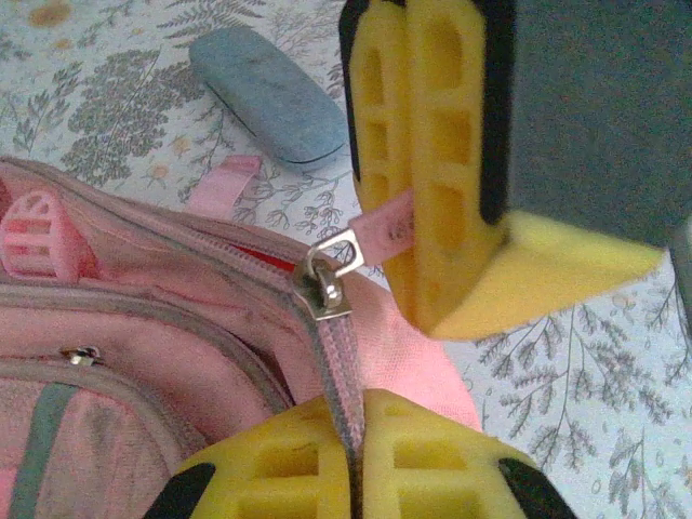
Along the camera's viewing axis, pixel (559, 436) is 21.4 cm out.
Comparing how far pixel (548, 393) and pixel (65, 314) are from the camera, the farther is pixel (548, 393).
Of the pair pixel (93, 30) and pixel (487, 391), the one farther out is pixel (93, 30).
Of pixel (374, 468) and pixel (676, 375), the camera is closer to pixel (374, 468).
